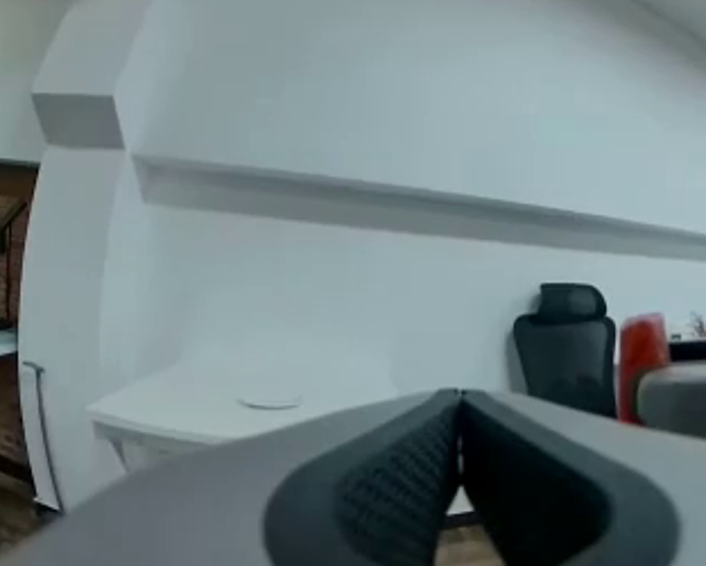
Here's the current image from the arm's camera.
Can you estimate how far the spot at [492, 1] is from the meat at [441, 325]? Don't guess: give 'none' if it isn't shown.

none

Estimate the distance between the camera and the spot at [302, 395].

110.4 centimeters from the camera.

